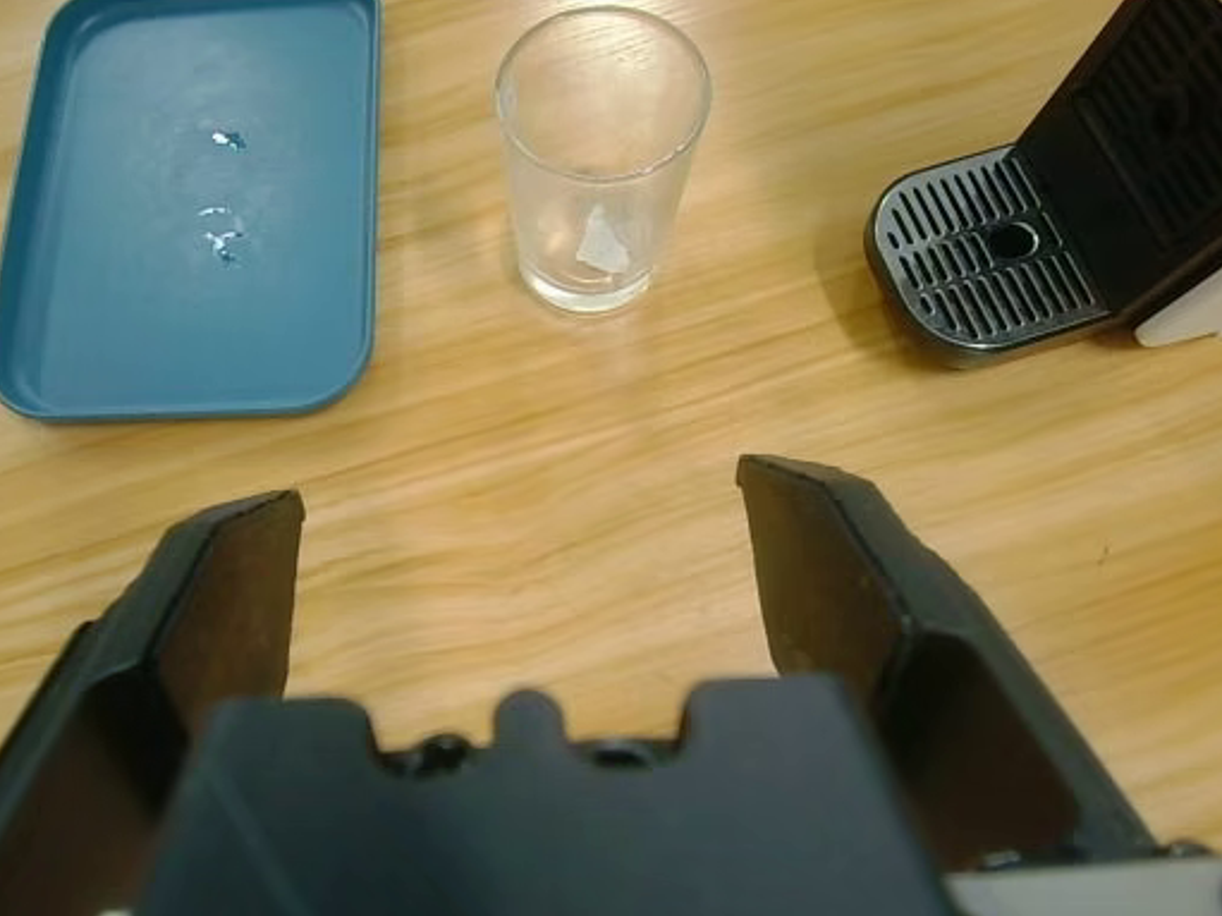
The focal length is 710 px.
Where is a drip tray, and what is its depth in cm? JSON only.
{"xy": [969, 254], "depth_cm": 28.0}
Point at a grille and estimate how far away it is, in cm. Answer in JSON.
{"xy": [1172, 106], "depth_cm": 22.1}
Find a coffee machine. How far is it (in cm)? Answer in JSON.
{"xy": [1117, 218], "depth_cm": 25.4}
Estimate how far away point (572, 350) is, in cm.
30.7
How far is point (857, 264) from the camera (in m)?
0.309
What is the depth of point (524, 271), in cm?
30.6
